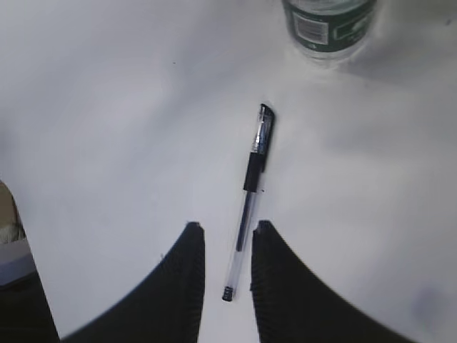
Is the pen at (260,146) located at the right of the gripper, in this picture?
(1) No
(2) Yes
2

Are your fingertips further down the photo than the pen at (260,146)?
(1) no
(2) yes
2

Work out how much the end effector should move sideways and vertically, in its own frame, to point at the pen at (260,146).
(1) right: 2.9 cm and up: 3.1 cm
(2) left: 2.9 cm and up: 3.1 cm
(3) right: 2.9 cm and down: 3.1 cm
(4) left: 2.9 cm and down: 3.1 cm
3

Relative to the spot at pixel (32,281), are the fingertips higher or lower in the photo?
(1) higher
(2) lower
1

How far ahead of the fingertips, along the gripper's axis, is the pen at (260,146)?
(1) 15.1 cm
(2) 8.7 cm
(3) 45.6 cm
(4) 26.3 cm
1

